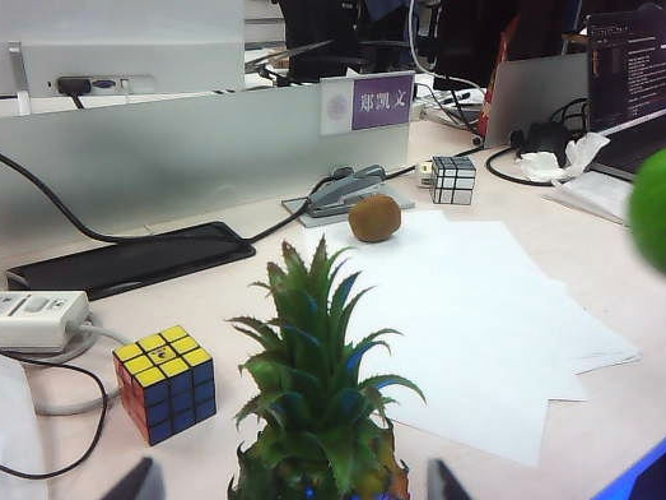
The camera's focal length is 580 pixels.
Query: How far would I have to move to get from point (498, 254) to point (227, 461) in a straight line? [inches]
Result: Approx. 17.5 inches.
Query: Which of the two, point (455, 387) or point (217, 86), is further from the camera?
Result: Point (217, 86).
Query: Point (315, 440) from point (217, 86), distance? [inches]
Result: Approx. 28.8 inches.
